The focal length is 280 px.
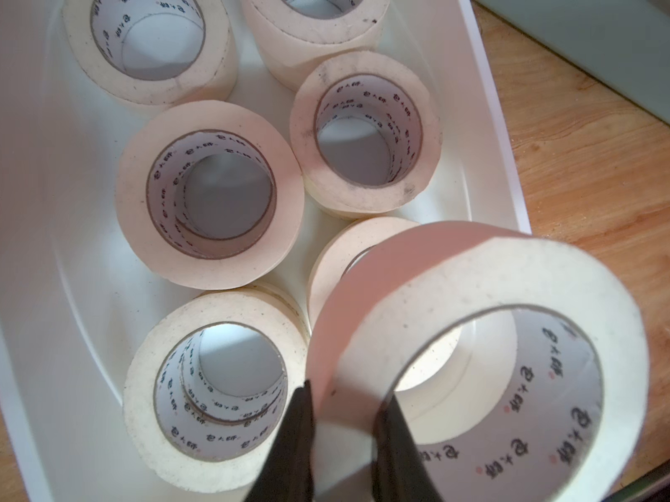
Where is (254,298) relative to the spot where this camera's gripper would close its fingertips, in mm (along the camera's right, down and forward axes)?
(-54, -19, 88)

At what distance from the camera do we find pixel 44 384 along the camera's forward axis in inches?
6.40

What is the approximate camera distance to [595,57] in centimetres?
27.1

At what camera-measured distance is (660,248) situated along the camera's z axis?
13.14 inches

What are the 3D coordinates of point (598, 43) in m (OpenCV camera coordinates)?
(0.250, -0.185, 0.256)

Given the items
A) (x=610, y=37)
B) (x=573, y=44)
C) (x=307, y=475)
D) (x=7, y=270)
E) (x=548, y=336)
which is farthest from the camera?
(x=573, y=44)

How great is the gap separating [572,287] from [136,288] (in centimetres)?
28.1

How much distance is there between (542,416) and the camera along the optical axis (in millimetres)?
114

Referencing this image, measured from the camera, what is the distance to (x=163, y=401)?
7.14 inches

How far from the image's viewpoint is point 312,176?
0.635 feet

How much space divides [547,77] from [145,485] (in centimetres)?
52.0

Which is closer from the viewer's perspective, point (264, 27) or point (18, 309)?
point (18, 309)

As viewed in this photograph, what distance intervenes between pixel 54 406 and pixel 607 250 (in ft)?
1.669

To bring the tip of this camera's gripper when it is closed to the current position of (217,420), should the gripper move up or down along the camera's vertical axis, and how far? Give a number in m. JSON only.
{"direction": "down", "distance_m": 0.069}

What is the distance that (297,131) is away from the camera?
194 millimetres

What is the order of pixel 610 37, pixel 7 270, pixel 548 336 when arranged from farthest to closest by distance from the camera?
pixel 610 37
pixel 7 270
pixel 548 336

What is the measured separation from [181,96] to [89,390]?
7.93 inches

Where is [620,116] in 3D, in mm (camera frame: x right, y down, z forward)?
(346, -153, 328)

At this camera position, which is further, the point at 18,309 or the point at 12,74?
the point at 12,74

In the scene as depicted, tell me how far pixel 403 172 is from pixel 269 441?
0.198 meters

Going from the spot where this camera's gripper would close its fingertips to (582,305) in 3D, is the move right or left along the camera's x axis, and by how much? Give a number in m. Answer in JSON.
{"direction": "right", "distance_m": 0.070}

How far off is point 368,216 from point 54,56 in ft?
0.869

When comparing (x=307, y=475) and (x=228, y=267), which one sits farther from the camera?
(x=228, y=267)

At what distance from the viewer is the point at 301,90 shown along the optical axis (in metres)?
0.196

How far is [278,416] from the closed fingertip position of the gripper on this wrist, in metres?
0.115

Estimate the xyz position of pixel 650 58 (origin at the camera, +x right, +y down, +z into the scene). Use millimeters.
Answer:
(291, -167, 248)

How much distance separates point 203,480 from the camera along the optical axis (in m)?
0.178
